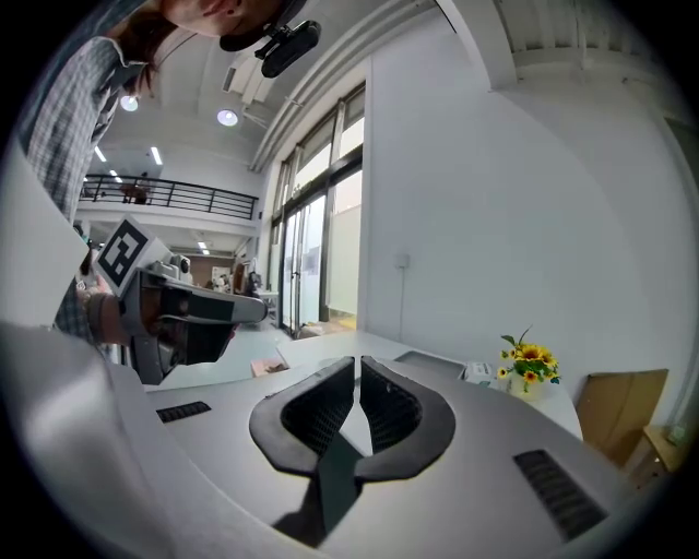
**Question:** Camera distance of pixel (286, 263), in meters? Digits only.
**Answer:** 3.135

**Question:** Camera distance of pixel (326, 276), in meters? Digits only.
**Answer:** 2.127

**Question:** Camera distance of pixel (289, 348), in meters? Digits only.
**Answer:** 0.746

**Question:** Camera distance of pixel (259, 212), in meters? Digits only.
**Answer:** 4.133

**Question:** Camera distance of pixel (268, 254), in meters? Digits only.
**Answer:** 3.980

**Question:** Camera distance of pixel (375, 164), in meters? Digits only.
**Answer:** 1.202

